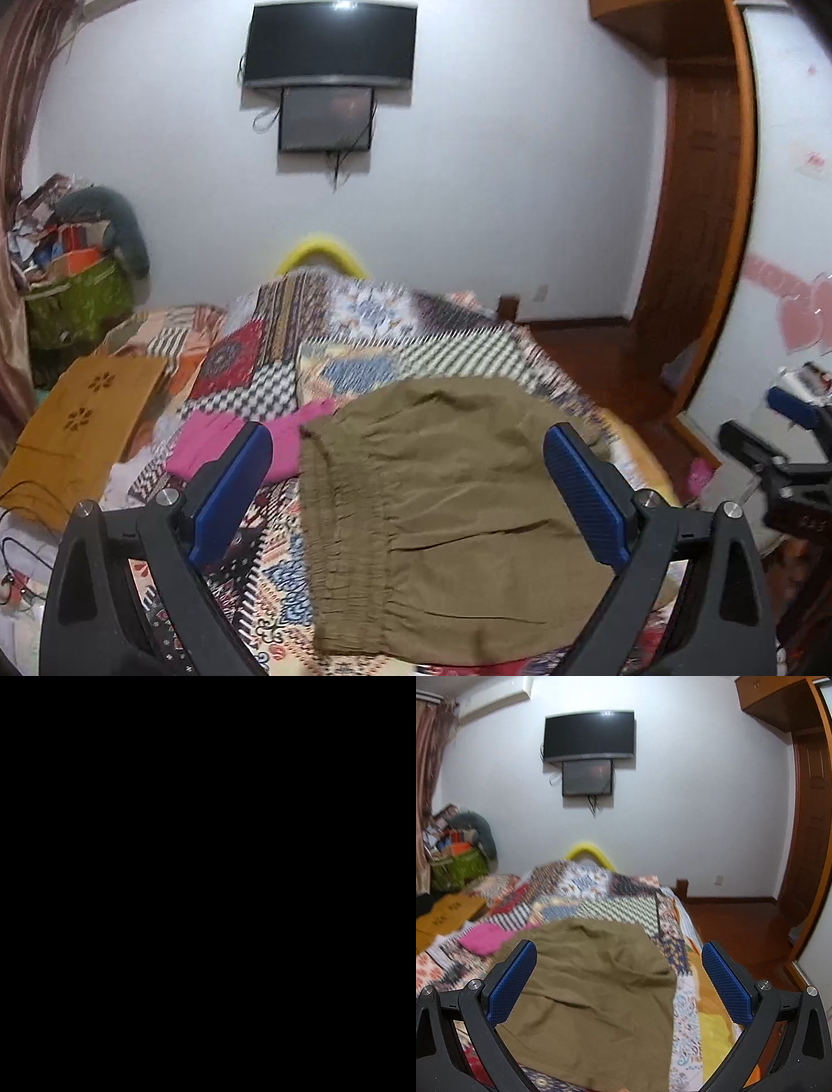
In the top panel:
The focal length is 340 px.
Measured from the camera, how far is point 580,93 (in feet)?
4.547

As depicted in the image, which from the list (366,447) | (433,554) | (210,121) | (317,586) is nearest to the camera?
(317,586)

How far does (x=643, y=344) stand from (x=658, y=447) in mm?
1071

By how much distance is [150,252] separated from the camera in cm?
125.6

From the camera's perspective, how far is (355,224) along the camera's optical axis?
1.502m

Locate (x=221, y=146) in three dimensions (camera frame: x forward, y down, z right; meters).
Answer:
(1.156, -0.841, -0.853)

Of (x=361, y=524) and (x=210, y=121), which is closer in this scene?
(x=361, y=524)

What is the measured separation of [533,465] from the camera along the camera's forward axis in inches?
15.67

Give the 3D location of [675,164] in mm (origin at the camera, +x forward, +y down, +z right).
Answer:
(1524, -1103, 1691)

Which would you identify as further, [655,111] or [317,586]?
[655,111]

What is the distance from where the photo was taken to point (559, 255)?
186.2cm

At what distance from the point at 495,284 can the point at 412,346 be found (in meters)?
1.264

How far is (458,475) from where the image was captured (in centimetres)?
37.2

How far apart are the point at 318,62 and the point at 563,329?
2.042 meters

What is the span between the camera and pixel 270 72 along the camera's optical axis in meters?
1.007

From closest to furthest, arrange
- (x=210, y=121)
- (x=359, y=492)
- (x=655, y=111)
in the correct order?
(x=359, y=492)
(x=210, y=121)
(x=655, y=111)

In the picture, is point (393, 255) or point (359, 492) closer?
point (359, 492)

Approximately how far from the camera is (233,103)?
3.520 feet

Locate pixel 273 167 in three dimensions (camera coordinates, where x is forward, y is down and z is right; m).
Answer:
(1.278, -0.748, -0.624)

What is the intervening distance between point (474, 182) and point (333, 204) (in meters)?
0.689

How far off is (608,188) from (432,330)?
1749mm

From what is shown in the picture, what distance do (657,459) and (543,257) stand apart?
124.9 cm

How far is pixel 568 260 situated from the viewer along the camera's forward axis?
6.216 feet
